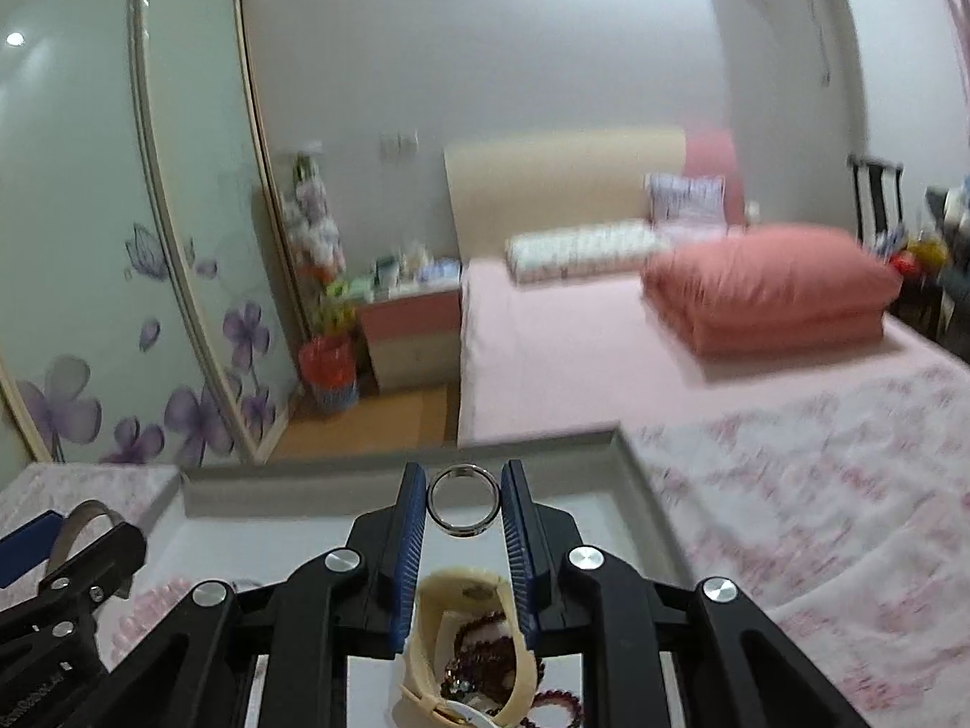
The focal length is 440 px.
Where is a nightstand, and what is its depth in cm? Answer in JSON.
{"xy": [411, 334], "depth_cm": 188.1}
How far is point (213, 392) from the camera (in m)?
1.430
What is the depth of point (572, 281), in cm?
160.1
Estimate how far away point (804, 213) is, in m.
1.873
